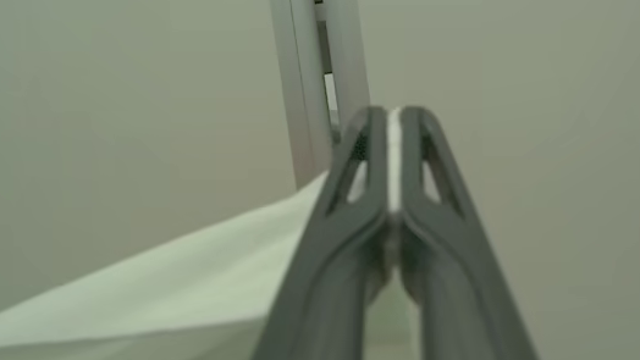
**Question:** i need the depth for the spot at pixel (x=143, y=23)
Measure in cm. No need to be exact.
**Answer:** Approx. 60 centimeters

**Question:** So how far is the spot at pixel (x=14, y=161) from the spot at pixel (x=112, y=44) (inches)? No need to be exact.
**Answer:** Approx. 6 inches

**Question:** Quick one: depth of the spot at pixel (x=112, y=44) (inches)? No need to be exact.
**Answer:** Approx. 24 inches

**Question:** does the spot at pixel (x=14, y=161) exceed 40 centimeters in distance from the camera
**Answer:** Yep

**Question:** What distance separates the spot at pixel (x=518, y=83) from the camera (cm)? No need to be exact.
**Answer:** Approx. 51 centimeters

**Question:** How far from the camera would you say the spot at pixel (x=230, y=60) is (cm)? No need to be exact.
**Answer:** Approx. 58 centimeters

